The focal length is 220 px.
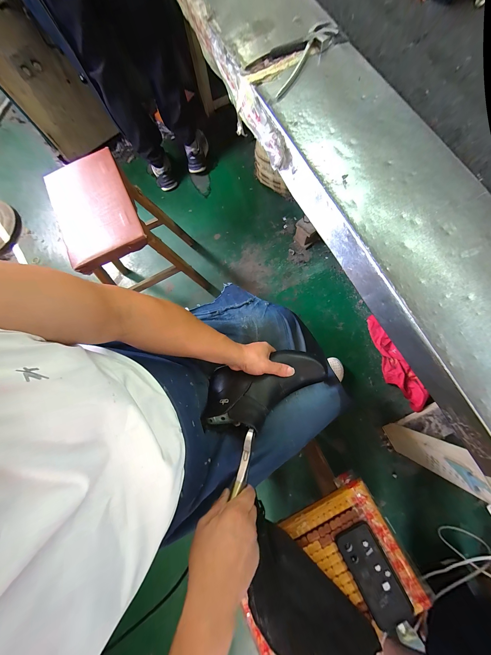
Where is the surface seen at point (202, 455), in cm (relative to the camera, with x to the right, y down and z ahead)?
(-7.1, 21.4, 36.4)

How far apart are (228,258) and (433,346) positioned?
3.253 feet

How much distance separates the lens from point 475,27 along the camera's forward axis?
490mm

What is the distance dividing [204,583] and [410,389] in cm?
97.6

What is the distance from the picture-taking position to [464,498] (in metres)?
0.821

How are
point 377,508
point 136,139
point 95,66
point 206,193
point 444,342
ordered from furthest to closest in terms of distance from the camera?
point 206,193 > point 136,139 > point 95,66 > point 377,508 > point 444,342

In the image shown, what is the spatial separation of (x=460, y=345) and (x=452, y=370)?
0.042 m

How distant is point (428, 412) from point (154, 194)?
5.629 ft

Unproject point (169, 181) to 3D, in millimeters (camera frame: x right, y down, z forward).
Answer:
(-425, -815, 1221)

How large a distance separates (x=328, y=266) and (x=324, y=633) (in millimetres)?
1169

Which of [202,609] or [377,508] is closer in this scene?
[202,609]

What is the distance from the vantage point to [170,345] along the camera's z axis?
369 millimetres

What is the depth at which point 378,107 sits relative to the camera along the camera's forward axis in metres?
0.411

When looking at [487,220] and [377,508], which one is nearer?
[487,220]

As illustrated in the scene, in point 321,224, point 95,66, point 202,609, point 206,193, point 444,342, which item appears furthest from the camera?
point 206,193

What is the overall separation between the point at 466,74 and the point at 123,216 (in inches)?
34.16

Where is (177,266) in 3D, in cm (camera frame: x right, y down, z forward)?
(-27.8, -25.0, 89.5)

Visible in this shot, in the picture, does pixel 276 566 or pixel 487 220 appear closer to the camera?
pixel 487 220

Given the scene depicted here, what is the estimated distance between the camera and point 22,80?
2.905 feet

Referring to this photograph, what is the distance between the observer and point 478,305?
316mm

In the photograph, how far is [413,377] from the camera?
0.911m

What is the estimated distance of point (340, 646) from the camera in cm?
41.9

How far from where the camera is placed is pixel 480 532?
761mm
